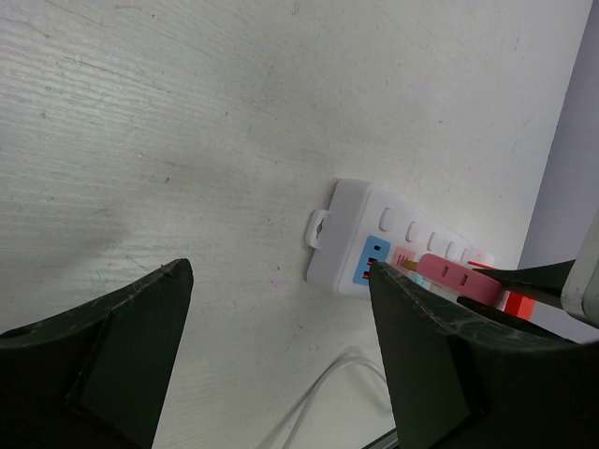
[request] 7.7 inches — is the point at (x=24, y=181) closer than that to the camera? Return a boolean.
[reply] True
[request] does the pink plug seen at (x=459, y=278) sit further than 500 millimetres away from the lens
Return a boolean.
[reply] False
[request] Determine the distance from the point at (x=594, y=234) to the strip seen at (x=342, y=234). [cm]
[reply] 14.1 centimetres
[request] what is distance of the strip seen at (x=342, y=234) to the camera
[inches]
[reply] 9.5 inches
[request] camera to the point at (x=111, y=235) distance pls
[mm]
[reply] 162 millimetres
